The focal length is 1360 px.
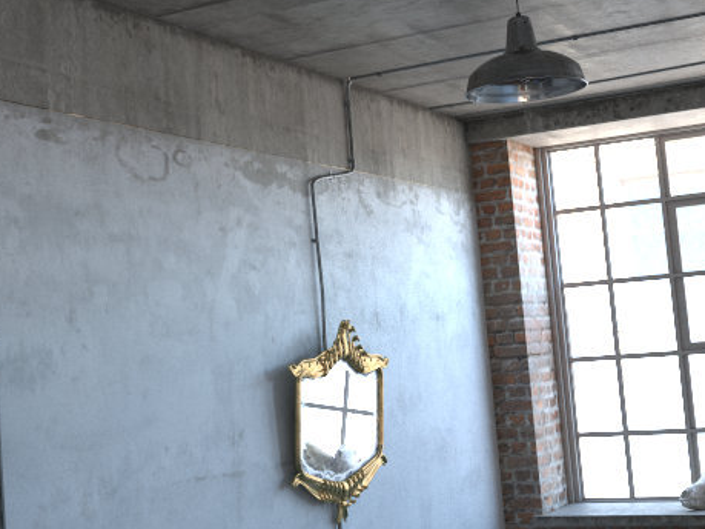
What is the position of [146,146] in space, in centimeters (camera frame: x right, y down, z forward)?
(-101, -58, 662)

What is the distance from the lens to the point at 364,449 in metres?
8.38

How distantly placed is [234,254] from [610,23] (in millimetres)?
2564

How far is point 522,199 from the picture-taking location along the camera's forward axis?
429 inches

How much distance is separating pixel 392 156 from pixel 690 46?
6.77ft

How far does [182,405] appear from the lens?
668cm

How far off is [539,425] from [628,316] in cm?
118

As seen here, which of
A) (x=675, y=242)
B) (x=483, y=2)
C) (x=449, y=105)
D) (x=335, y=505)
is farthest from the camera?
(x=675, y=242)

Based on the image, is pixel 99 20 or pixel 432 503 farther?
pixel 432 503

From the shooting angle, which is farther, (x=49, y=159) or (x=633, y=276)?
(x=633, y=276)

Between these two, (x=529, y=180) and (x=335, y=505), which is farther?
(x=529, y=180)

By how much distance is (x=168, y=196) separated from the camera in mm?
6749

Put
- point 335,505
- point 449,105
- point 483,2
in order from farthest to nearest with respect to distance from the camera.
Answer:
point 449,105
point 335,505
point 483,2

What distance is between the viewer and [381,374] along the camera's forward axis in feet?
28.1

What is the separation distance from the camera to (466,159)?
421 inches

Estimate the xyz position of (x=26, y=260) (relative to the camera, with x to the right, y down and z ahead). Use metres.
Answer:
(-1.38, -0.02, 5.69)

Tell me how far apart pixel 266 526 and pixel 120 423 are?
1.43 meters

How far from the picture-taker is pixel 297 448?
24.7ft

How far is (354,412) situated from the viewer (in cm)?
824

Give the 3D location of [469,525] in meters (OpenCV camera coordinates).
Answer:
(0.83, 1.86, 9.95)

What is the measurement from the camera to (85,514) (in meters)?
5.89

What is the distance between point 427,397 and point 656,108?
2.73 metres

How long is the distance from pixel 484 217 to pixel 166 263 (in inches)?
178
